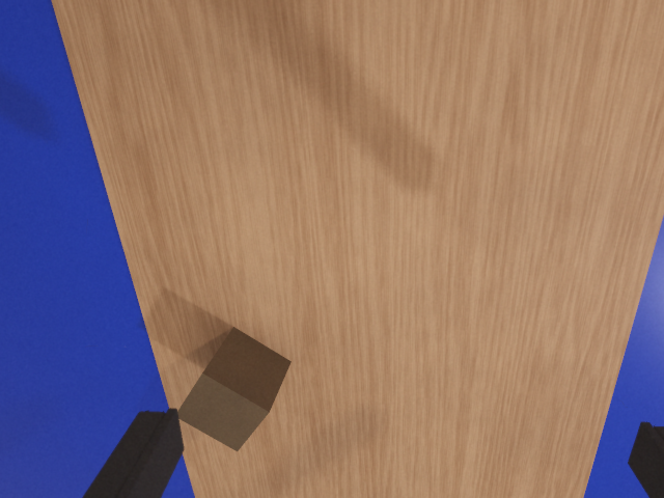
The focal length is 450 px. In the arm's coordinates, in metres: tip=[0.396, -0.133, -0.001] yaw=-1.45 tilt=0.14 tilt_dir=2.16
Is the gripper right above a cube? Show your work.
Cube: pixel (234, 390)
Where the gripper would land: (417, 283)
Gap right in the picture ≈ -0.065 m
Gap up in the picture ≈ -0.036 m
Picture right, in the arm's axes = (cos(yaw), sin(yaw)) = (cos(-1.45), sin(-1.45)) = (0.121, -0.993)
Picture up, in the arm's axes = (-sin(yaw), cos(yaw)) = (0.993, 0.121)
Move = gap right × picture right + gap up × picture up = -0.065 × (0.121, -0.993) + (-0.036) × (0.993, 0.121) = (-0.044, 0.060) m
Goal = tip + move = (0.396, -0.133) + (-0.044, 0.060) = (0.352, -0.073) m
Length of the move = √((-0.044)² + 0.060²) = 0.074 m
Lined up (within 0.02 m)? 0.074 ≥ 0.02, so no
